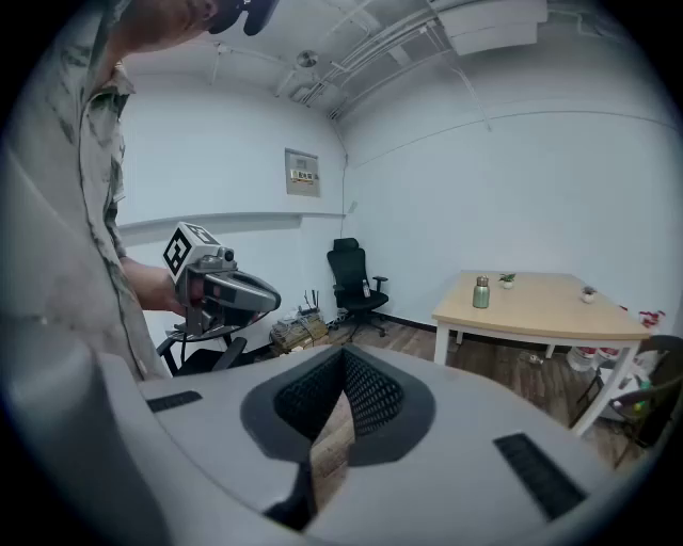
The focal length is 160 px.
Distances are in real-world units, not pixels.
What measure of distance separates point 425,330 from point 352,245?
159.0 centimetres

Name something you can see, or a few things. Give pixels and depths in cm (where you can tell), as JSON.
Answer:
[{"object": "small plant", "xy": [507, 279]}, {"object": "black office chair", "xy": [352, 280], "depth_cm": 232.6}, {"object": "table", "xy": [555, 310]}]

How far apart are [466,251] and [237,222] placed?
2.533 meters

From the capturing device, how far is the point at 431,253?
5.766 feet

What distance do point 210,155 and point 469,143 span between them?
273.0 cm

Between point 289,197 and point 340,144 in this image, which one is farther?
point 340,144

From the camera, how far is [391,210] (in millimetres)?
2047

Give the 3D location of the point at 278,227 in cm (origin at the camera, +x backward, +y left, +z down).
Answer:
(-193.2, 81.9, -50.9)

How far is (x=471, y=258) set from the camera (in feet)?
4.704

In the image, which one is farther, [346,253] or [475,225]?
[346,253]

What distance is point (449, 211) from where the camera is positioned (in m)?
1.529

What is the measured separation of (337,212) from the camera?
93.81 inches

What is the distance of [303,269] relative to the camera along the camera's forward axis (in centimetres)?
217.4

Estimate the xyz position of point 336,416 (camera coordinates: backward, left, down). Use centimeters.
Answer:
(-100.7, 4.7, 117.8)

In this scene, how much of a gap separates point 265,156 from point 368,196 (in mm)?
1493

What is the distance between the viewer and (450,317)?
2.134 feet

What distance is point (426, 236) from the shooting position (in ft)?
5.821

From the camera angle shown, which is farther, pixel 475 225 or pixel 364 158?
pixel 364 158
